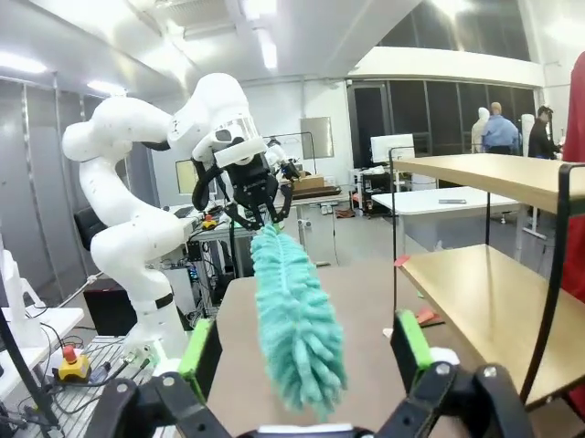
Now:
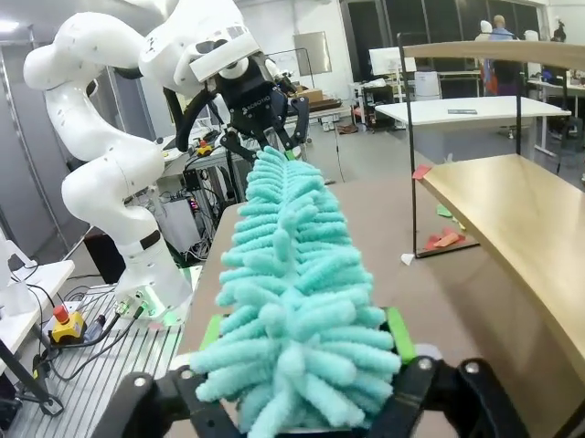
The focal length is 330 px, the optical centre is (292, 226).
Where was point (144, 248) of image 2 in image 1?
[158, 308]
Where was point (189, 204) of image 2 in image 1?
[188, 274]
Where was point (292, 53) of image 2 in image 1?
[298, 136]
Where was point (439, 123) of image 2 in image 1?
[428, 213]
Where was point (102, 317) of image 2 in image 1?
[108, 363]
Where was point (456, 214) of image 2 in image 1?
[426, 296]
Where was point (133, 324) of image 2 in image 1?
[139, 373]
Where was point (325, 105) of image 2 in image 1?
[325, 192]
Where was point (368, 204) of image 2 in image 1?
[358, 287]
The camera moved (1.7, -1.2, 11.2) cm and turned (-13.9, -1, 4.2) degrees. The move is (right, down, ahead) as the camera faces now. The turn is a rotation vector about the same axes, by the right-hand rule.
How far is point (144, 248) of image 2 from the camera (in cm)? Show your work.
Same point in image 1: (158, 308)
Lens distortion: too large to triangulate
Depth by eye ≈ 69.3 cm
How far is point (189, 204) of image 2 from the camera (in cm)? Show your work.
Same point in image 1: (188, 274)
Lens distortion: small
With the camera's turn undone = (188, 274) rotated by (13.9, 1, -4.2) degrees = (196, 201)
Disparity in x = 196 − 189 = 7 px, too small to triangulate
Depth by eye ≈ 235.6 cm
